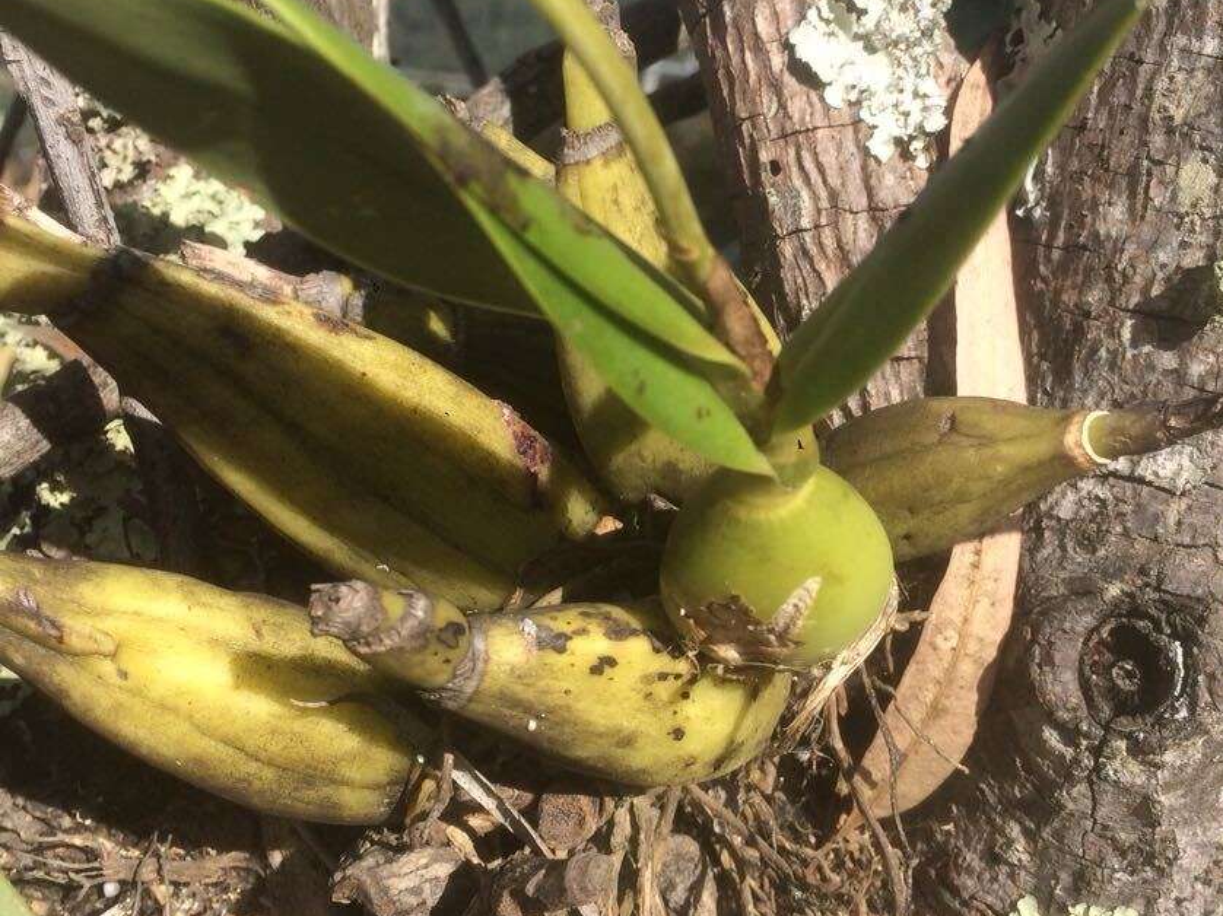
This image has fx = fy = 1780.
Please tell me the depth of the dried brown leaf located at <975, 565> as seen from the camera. approximately 26.6 centimetres
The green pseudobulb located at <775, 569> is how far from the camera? approximately 21.1 centimetres
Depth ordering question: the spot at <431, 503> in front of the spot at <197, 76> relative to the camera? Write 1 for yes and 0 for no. 0
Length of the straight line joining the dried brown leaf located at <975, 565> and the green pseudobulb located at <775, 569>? approximately 6.4 centimetres
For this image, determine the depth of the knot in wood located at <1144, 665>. approximately 26.1 centimetres
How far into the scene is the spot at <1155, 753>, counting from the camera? approximately 25.7 centimetres
